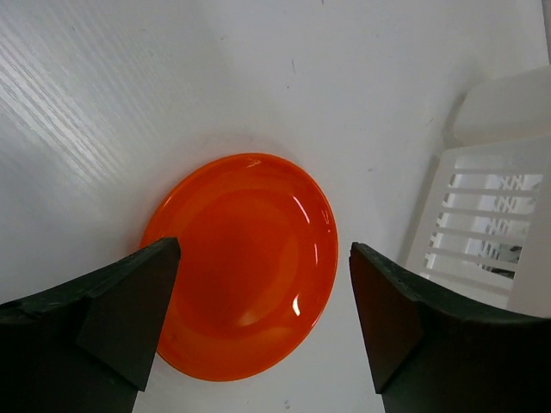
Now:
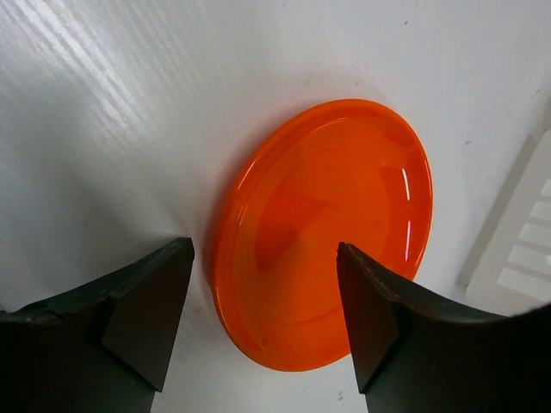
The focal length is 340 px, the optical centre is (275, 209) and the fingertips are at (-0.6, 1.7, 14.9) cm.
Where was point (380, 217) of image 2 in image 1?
[286, 243]
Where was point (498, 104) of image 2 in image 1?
[394, 135]
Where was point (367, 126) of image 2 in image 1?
[258, 174]
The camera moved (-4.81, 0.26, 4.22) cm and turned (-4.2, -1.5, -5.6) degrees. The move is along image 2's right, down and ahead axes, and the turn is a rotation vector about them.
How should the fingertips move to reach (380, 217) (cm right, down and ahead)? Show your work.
Same point in image 1: (286, 243)
Lens distortion: small
Without the rotation = (286, 243) rotated by (4.2, 1.5, 5.6) degrees = (293, 219)
Disparity in x = 293 − 380 = -87 px
Pixels from centre = 293 − 275 = 18 px
Depth = (focal length × move right − pixels from centre × move ahead) / disparity = (340 × (-4.81) − 18 × 4.22) / (-87) = (-1635.4 − 75.96) / (-87) = -1711.36 / (-87) = 19.7 cm
Right of the camera = (x − centre x) × depth / focal length = (380 − 275) × 19.7 / 340 = 6.1 cm
Down from the camera = (y − centre y) × depth / focal length = (217 − 209) × 19.7 / 340 = 0.5 cm
From the fingertips = (right, down, depth) − fingertips = (6.1, 0.5, 19.7) − (-0.6, 1.7, 14.9) = (6.7, -1.2, 4.8) cm
Between the fingers? no
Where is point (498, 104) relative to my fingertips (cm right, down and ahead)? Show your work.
Same point in image 1: (394, 135)
Lens distortion: small
Without the rotation = (394, 135) rotated by (4.2, 1.5, 5.6) degrees = (414, 120)
Disparity in x = 414 − 498 = -84 px
Pixels from centre = 414 − 275 = 139 px
Depth = (focal length × move right − pixels from centre × move ahead) / disparity = (340 × (-4.81) − 139 × 4.22) / (-84) = (-1635.4 − 586.58) / (-84) = -2221.98 / (-84) = 26.5 cm
Right of the camera ≈ 17.7 cm
Down from the camera ≈ -8.3 cm
From the fingertips = (right, down, depth) − fingertips = (17.7, -8.3, 26.5) − (-0.6, 1.7, 14.9) = (18.3, -10.0, 11.6) cm
Between the fingers? no
